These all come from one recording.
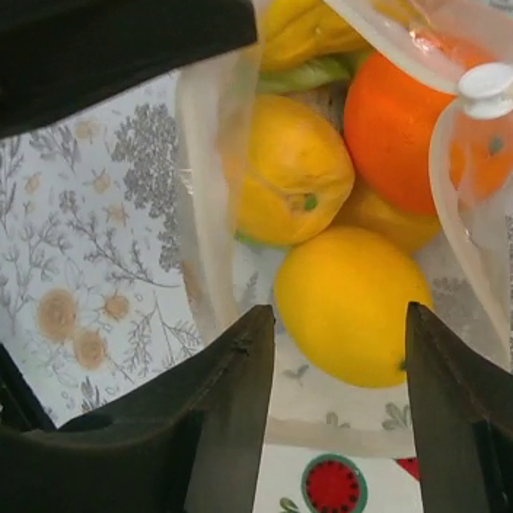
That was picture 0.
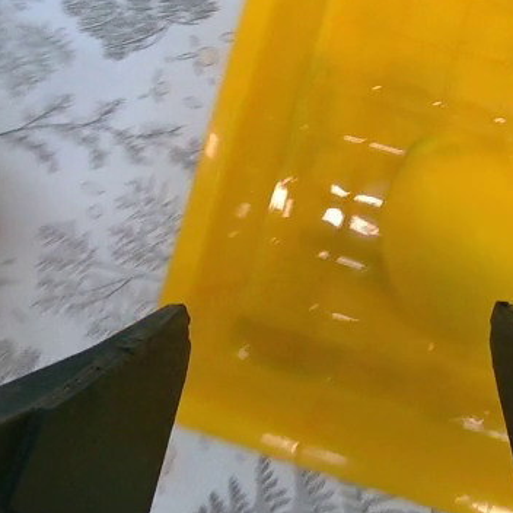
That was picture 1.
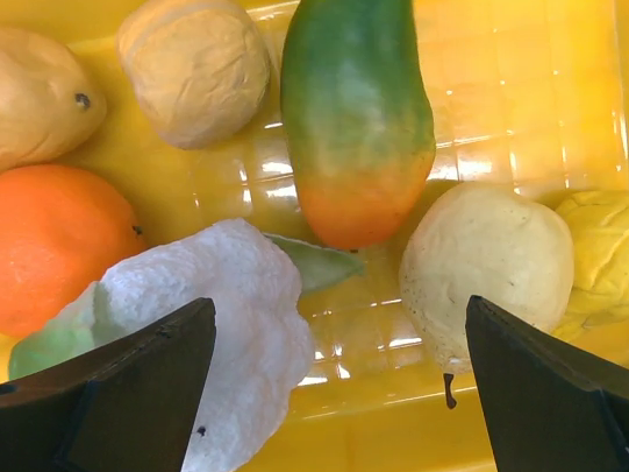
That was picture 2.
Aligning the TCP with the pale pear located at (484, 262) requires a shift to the right.
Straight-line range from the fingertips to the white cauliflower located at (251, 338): 40mm.
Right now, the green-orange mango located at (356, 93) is 77mm from the gripper tips.
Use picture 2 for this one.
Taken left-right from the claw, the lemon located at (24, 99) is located 123mm to the left.
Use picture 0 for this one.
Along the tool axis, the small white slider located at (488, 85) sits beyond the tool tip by 54mm.
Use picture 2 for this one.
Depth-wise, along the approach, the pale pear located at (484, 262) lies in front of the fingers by 28mm.
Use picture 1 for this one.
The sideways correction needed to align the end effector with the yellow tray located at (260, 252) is 37mm to the left.
